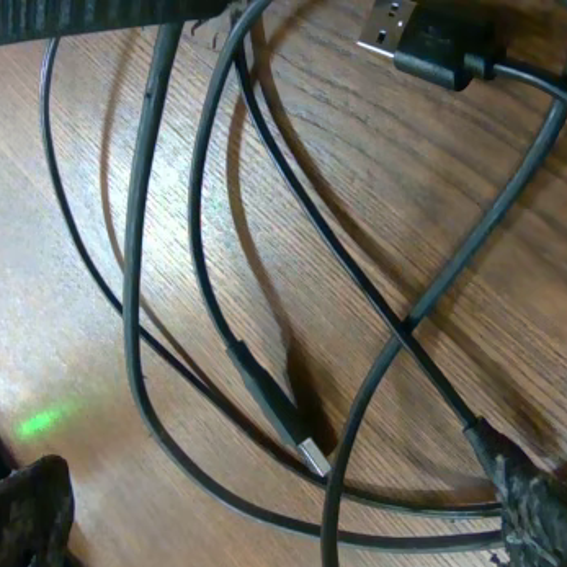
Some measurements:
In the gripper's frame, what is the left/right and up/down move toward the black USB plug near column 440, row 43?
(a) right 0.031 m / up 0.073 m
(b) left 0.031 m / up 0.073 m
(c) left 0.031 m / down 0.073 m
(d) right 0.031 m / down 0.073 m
(a) right 0.031 m / up 0.073 m
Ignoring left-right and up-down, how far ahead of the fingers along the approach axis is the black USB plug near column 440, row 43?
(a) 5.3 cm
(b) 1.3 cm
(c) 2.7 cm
(a) 5.3 cm
